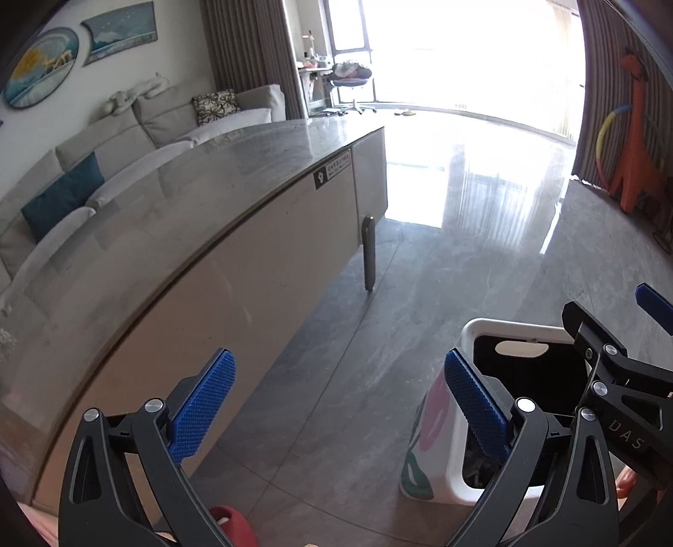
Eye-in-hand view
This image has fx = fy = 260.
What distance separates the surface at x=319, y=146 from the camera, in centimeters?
40.1 centimeters
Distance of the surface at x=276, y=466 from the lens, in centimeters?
40.8 centimeters
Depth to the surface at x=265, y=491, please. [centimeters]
37.0 centimeters
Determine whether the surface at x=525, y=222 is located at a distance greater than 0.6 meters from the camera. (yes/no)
Yes
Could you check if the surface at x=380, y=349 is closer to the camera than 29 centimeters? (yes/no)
No
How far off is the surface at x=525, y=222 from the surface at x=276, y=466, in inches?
46.6 inches
